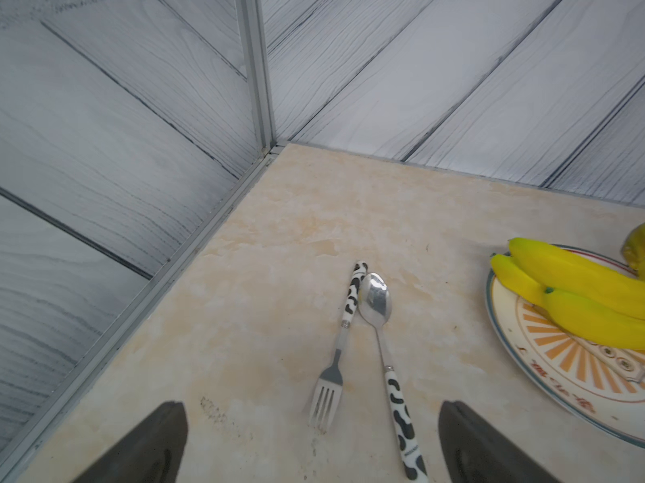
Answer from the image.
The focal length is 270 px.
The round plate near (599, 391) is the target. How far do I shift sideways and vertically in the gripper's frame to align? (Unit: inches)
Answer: 10.1 inches right and 4.5 inches down
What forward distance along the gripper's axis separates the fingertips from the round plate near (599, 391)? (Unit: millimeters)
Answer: 96 millimeters
